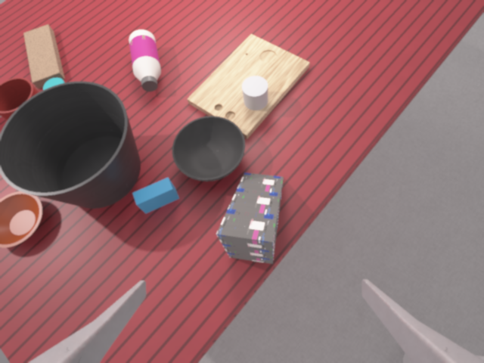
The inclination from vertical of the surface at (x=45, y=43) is 90 deg.
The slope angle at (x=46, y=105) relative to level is 78 deg.
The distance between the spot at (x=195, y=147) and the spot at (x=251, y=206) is 7.6 in.
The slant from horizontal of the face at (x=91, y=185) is 79 deg.
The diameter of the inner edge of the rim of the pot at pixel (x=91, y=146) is 7.4 in.
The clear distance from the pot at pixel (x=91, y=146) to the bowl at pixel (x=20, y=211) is 1.1 in.
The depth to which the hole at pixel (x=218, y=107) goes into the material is 0.3 in.
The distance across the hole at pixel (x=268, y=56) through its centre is 1.4 in.
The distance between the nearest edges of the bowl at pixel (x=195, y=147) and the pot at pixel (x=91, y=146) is 2.3 in.
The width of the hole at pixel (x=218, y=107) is 0.6 in.
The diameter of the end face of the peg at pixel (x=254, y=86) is 1.8 in.
